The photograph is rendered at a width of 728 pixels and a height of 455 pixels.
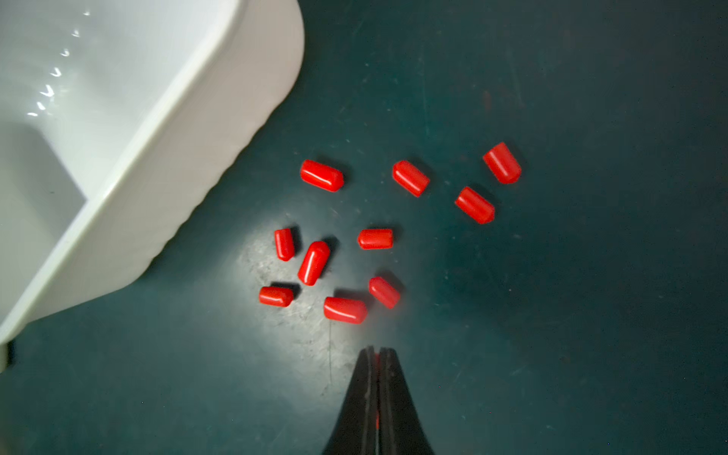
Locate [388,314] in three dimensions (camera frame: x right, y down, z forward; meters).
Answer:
(0.012, 0.051, 0.154)

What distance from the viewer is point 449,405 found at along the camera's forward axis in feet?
0.490

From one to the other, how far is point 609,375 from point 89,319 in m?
0.349

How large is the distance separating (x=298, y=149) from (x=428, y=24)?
0.101m

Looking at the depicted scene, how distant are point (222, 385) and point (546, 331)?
209mm

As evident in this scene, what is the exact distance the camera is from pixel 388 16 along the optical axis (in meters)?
0.148

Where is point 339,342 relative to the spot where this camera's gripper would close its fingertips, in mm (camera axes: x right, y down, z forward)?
(-19, 19, 64)

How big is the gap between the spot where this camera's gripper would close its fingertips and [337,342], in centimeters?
7.1

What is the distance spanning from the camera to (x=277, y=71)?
0.415ft

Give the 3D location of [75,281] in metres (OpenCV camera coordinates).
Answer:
(-0.133, 0.025, 0.116)

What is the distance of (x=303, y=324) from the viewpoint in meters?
0.164

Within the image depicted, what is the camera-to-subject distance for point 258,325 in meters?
0.170

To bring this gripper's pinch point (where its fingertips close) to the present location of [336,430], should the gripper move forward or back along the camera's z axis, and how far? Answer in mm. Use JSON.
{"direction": "back", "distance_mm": 35}

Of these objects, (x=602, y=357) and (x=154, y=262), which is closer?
(x=602, y=357)

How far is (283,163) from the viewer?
16.3cm

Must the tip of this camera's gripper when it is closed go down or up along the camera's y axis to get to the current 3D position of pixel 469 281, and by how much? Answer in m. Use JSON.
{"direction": "up", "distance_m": 0.020}

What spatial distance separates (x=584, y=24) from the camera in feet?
0.431

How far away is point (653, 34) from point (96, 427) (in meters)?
0.432

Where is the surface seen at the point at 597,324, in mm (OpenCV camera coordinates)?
(121, 50, 135)

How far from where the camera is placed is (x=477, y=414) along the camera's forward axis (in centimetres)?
14.7

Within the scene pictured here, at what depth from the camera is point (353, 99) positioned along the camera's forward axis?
6.03 inches

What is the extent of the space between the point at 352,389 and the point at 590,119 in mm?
164

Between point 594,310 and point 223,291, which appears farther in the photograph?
point 223,291

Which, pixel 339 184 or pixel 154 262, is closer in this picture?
pixel 339 184

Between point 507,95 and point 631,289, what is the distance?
114mm
